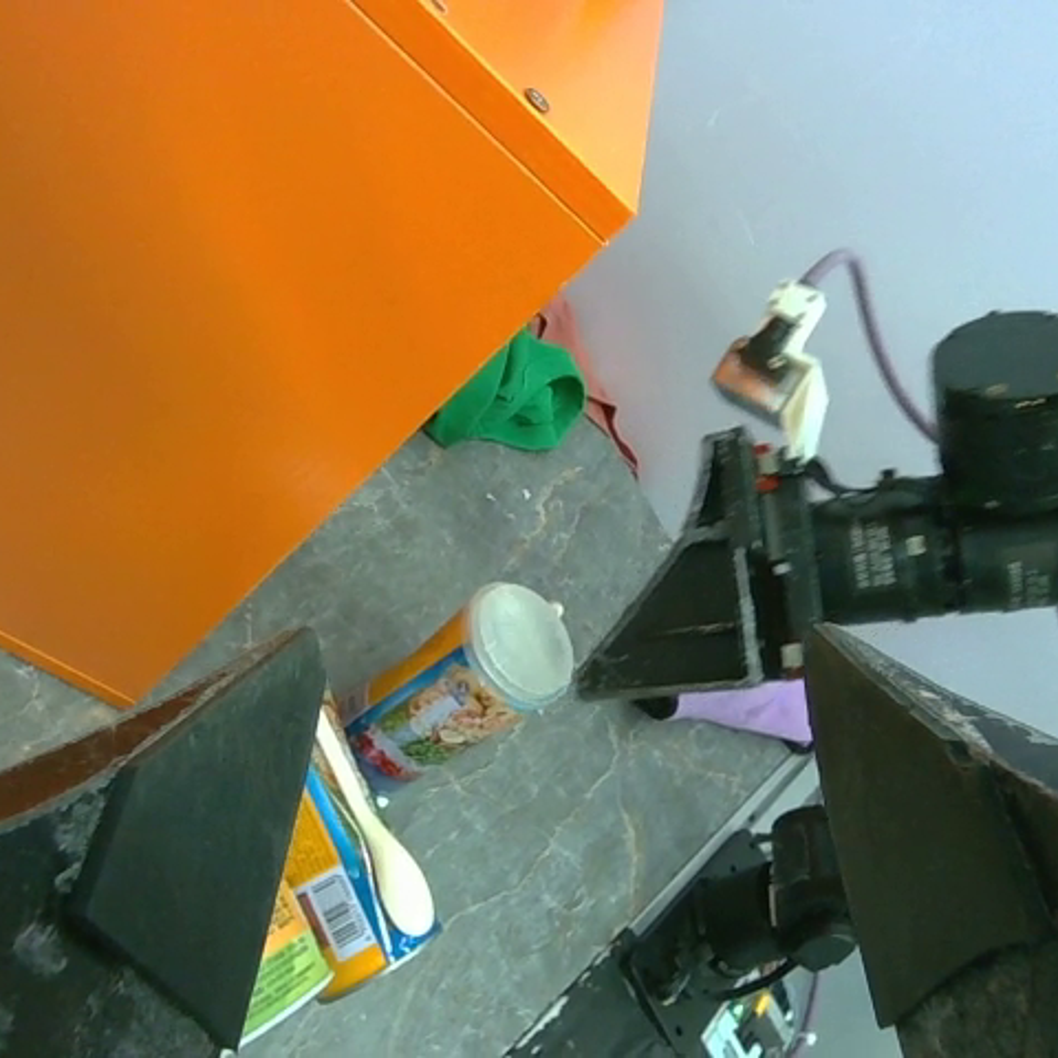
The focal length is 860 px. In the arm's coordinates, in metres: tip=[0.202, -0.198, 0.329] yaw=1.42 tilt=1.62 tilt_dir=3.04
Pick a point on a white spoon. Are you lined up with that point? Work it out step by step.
White spoon: pixel (404, 891)
Going straight down, the gripper lands at: (1, 1018)
Offset right in the picture: about 0.123 m
Offset up in the picture: about 0.057 m
Picture right, in the arm's axes = (cos(yaw), sin(yaw)) = (cos(1.42), sin(1.42)) = (0.150, 0.989)
Picture up, in the arm's axes = (-sin(yaw), cos(yaw)) = (-0.989, 0.150)
Move = offset right * picture right + offset up * picture up = 0.123 * (0.150, 0.989) + 0.057 * (-0.989, 0.150) = (-0.038, 0.130) m
Goal = tip + move = (0.202, -0.198) + (-0.038, 0.130) = (0.164, -0.068) m
Distance to move = sqrt((-0.038)^2 + 0.130^2) = 0.135 m
Lined up (within 0.02 m)? 0.135 >= 0.02, so no
